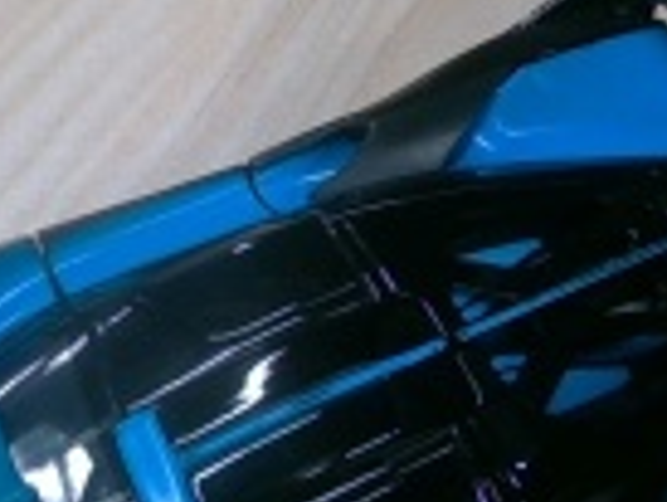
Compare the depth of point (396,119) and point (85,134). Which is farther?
point (85,134)

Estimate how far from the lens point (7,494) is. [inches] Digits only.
3.7

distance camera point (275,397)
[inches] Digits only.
3.6

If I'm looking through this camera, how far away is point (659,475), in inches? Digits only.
4.0

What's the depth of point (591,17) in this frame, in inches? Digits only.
4.9

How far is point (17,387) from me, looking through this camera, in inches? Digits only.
3.9

